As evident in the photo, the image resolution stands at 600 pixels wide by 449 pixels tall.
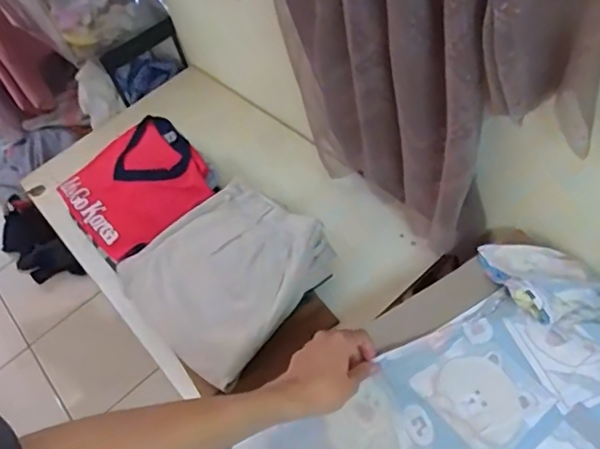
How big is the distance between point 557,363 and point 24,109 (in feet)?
7.161

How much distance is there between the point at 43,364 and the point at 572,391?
192.7 cm

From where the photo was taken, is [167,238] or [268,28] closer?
[167,238]

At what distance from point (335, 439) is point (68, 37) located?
1.110 metres

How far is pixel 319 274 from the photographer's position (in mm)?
866

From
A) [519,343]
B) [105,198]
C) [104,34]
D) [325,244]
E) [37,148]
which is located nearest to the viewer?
[519,343]

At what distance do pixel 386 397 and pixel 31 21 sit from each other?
47.93 inches

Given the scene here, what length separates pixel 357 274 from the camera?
0.899 meters

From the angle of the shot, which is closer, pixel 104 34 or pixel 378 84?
pixel 378 84

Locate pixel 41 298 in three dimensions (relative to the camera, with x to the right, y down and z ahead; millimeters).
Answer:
(-988, 283, 2058)

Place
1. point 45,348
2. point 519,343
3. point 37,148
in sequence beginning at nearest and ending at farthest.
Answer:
point 519,343 → point 45,348 → point 37,148

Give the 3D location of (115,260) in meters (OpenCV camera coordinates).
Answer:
(-0.333, 0.065, 0.969)

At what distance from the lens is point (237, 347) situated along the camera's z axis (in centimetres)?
75.7

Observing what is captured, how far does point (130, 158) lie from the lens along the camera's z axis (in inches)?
40.77

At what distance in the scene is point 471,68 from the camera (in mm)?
562

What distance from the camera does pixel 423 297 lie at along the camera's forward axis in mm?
738

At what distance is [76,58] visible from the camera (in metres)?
1.334

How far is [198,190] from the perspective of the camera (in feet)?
3.179

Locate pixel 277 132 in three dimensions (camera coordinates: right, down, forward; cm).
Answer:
(-5.5, -22.3, 130.4)

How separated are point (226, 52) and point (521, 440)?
1.107 metres

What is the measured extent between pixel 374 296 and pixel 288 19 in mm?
455

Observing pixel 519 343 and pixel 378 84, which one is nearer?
pixel 519 343

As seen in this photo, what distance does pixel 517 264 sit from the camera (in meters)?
0.698
